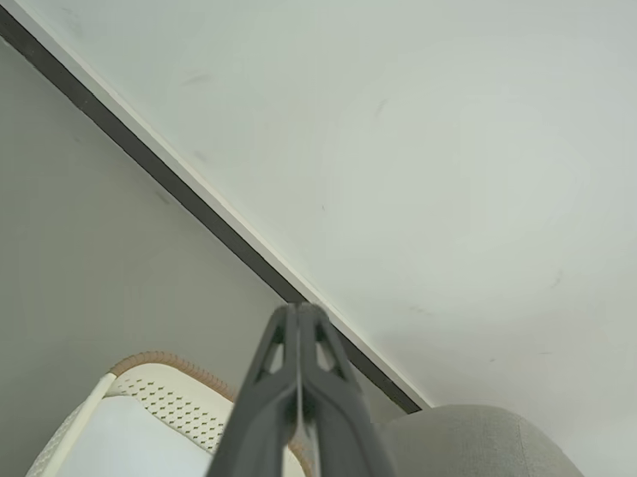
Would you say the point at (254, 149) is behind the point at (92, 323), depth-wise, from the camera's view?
yep

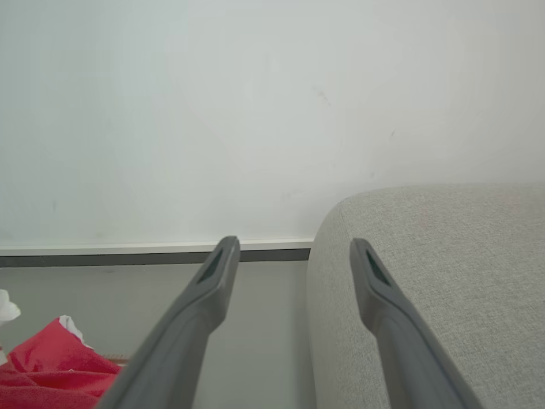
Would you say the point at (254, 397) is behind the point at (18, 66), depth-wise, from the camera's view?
nope

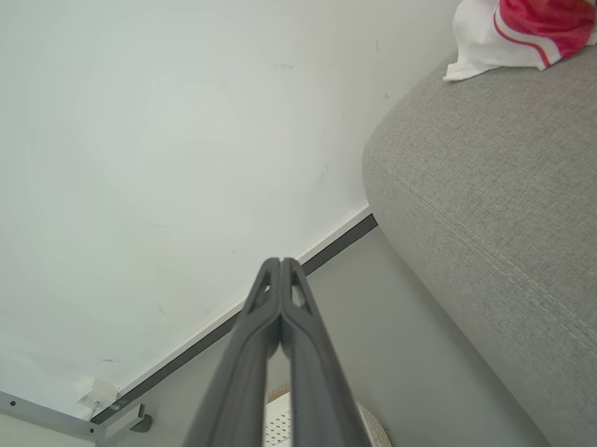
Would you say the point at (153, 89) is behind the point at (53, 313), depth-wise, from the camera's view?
nope

